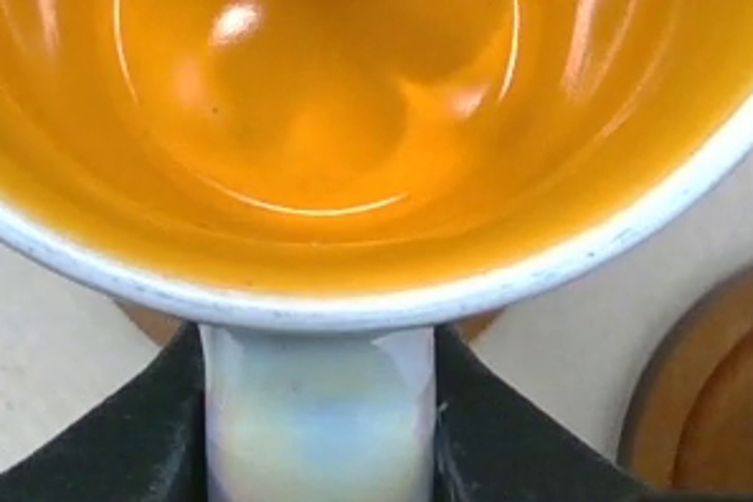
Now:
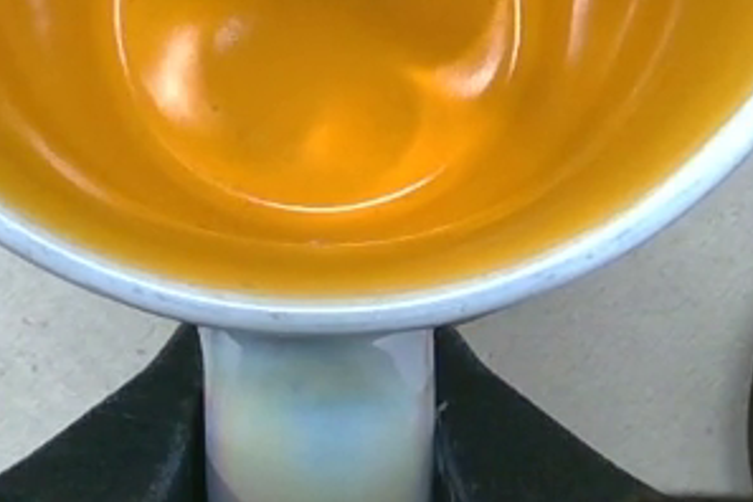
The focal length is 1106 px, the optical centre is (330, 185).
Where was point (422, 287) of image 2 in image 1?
moved
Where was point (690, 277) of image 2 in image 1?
[571, 347]
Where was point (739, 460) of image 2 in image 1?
out of view
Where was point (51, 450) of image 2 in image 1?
on the gripper
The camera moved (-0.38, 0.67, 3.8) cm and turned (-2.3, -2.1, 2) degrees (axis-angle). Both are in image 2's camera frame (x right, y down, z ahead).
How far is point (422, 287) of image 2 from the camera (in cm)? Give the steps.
Match in image 1: it moved, so can't triangulate
Depth by eye: about 7.8 cm
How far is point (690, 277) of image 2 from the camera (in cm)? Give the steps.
Match in image 1: (571, 347)
Lens distortion: small
Without the rotation = (571, 347) rotated by (2.3, 2.1, -2) degrees = (617, 294)
Disparity in x = 617 - 690 = -73 px
Pixels from centre = 617 - 330 = 287 px
Depth = (focal length * move right - pixels from centre * move ahead) / disparity = (1106 * (-0.38) - 287 * 3.8) / (-73) = (-420.28 - 1090.6) / (-73) = -1510.88 / (-73) = 20.7 cm
